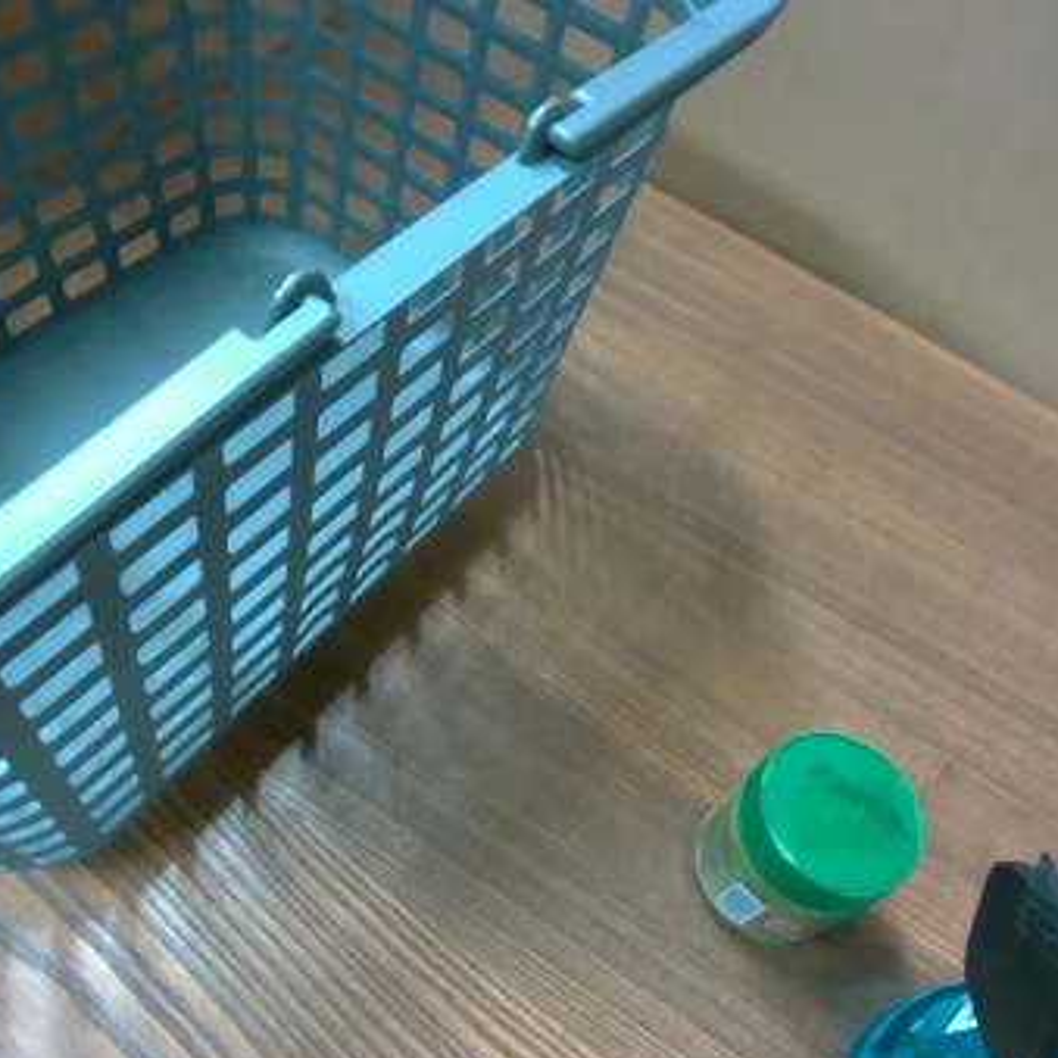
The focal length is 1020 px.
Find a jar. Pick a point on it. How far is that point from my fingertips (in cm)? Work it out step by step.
Where the fingertips would meet: pixel (457, 922), depth ≈ 9.5 cm
Jar: pixel (809, 847), depth ≈ 37.7 cm
Forward = object depth - fingertip depth = 37.7 - 9.5 = 28.2 cm
Right of the fingertips ≈ 12.9 cm
Down from the fingertips ≈ 7.2 cm
Straight-line distance = sqrt(forward^2 + right^2 + down^2) = sqrt(28.2^2 + 12.9^2 + 7.2^2) = 31.8 cm
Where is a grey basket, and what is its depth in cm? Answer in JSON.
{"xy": [23, 310], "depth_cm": 54.6}
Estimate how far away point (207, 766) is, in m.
0.451
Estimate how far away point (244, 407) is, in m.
0.214
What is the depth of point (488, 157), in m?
0.479
